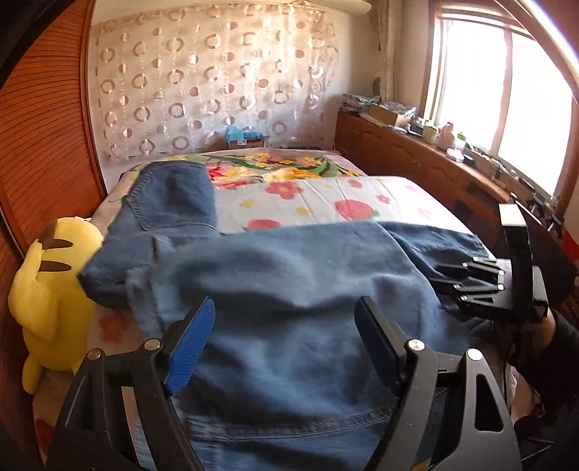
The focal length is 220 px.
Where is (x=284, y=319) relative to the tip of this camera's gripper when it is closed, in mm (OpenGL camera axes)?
(1, -23, -39)

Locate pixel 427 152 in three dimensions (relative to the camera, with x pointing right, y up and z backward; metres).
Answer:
(0.940, 0.606, -1.162)

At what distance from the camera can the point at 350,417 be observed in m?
0.12

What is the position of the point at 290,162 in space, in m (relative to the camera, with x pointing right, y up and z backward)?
(0.035, 0.458, -1.200)

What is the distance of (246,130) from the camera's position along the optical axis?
178.8cm

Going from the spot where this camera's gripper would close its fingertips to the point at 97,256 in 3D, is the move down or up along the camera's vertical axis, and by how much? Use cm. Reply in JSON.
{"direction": "up", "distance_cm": 2.3}

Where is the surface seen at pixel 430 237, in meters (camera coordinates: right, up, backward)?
(0.239, 0.011, -0.311)

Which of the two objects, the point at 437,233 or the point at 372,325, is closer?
the point at 372,325

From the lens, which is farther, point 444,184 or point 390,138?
point 390,138

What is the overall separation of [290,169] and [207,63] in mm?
1242

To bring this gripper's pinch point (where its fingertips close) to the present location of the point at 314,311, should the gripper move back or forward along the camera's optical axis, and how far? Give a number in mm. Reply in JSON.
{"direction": "forward", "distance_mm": 46}

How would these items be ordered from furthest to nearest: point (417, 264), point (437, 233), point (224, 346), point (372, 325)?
1. point (437, 233)
2. point (417, 264)
3. point (224, 346)
4. point (372, 325)

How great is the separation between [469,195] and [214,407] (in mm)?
1448

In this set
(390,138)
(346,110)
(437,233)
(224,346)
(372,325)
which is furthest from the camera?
(346,110)

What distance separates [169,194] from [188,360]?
0.886ft

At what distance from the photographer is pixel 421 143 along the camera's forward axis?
3.997 ft

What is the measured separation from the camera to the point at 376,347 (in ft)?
0.26

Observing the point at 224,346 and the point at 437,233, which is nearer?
the point at 224,346

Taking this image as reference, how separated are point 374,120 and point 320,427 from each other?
77.86 inches

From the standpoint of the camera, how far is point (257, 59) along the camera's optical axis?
4.537 ft

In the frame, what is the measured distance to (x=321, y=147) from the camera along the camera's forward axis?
209.8cm

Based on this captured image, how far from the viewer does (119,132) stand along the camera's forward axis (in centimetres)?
133.3

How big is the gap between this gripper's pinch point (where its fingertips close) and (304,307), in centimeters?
4.9

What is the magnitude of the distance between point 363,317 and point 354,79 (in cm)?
243.0

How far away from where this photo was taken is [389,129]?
4.664 feet

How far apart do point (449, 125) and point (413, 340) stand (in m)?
1.77

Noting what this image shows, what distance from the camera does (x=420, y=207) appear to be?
402mm
